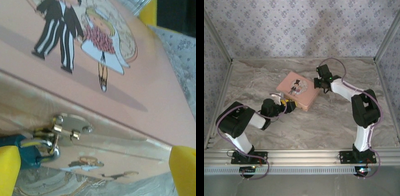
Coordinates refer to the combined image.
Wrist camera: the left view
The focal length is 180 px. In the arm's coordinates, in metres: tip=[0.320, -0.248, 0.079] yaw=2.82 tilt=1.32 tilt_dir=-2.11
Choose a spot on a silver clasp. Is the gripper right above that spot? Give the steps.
Silver clasp: at (67, 125)
Spot straight below the gripper: (34, 184)
Error right in the image ≈ -0.020 m (as if seen from straight overhead; perspective puts the point's pixel right of the landing spot)
Error up in the image ≈ 0.008 m
Image right, in the arm's axes = (cos(yaw), sin(yaw)) = (cos(2.82), sin(2.82)) = (-0.949, 0.316)
Image up, in the arm's axes = (-sin(yaw), cos(yaw)) = (-0.316, -0.949)
Move = error right * image right + error up * image up = -0.020 * (-0.949, 0.316) + 0.008 * (-0.316, -0.949) = (0.016, -0.014) m
Target = tip + move = (0.320, -0.248) + (0.016, -0.014) = (0.336, -0.262) m
Distance to move = sqrt(0.016^2 + (-0.014)^2) = 0.021 m
Lined up (within 0.02 m)? 0.021 >= 0.02, so no
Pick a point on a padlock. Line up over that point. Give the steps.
Padlock: at (30, 157)
Spot straight below the gripper: (34, 184)
Error right in the image ≈ -0.023 m
Error up in the image ≈ 0.002 m
Image right, in the arm's axes = (cos(yaw), sin(yaw)) = (cos(2.82), sin(2.82)) = (-0.949, 0.316)
Image up, in the arm's axes = (-sin(yaw), cos(yaw)) = (-0.316, -0.949)
Move = error right * image right + error up * image up = -0.023 * (-0.949, 0.316) + 0.002 * (-0.316, -0.949) = (0.021, -0.009) m
Target = tip + move = (0.320, -0.248) + (0.021, -0.009) = (0.341, -0.257) m
Distance to move = sqrt(0.021^2 + (-0.009)^2) = 0.023 m
Already lined up (within 0.02 m)? 0.023 >= 0.02, so no
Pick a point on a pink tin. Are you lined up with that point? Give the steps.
Pink tin: at (12, 33)
Spot straight below the gripper: (34, 184)
Error right in the image ≈ -0.061 m
Error up in the image ≈ 0.030 m
Image right, in the arm's axes = (cos(yaw), sin(yaw)) = (cos(2.82), sin(2.82)) = (-0.949, 0.316)
Image up, in the arm's axes = (-sin(yaw), cos(yaw)) = (-0.316, -0.949)
Move = error right * image right + error up * image up = -0.061 * (-0.949, 0.316) + 0.030 * (-0.316, -0.949) = (0.048, -0.048) m
Target = tip + move = (0.320, -0.248) + (0.048, -0.048) = (0.368, -0.296) m
Distance to move = sqrt(0.048^2 + (-0.048)^2) = 0.068 m
Lined up (within 0.02 m)? 0.068 >= 0.02, so no
